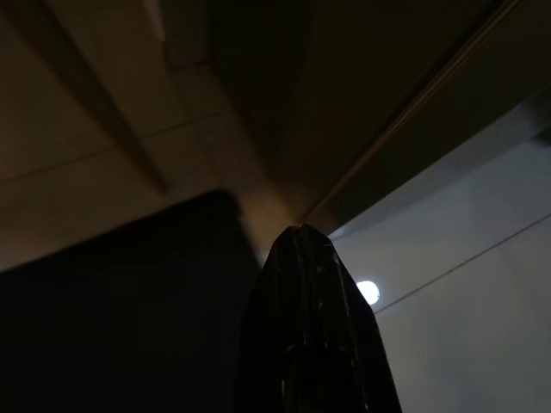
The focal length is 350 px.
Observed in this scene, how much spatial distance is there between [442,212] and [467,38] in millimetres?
644

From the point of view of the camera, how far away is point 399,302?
0.767 m

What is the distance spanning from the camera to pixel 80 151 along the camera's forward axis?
848 mm

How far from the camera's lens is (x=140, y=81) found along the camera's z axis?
918mm

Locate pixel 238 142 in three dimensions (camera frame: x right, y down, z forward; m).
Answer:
(-0.099, -0.171, 0.905)

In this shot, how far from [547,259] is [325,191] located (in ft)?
2.068

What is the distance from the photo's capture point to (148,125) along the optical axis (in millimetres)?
885

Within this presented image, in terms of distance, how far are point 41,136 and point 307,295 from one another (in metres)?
0.994

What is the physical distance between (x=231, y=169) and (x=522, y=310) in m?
0.775

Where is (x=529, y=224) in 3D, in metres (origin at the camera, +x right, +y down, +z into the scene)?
(0.632, 0.043, 0.847)

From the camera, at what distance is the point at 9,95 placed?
0.855m

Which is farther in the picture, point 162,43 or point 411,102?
point 162,43

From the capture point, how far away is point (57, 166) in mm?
839

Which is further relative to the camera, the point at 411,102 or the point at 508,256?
the point at 508,256

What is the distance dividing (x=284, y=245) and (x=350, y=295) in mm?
20

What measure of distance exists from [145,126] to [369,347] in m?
0.920

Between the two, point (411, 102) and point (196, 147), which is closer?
point (411, 102)

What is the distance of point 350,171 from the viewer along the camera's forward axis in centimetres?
49.9

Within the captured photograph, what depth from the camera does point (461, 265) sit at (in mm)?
801

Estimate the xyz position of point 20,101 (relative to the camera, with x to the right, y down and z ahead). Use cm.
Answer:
(-64.4, -26.7, 85.6)

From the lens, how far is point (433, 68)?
0.959ft
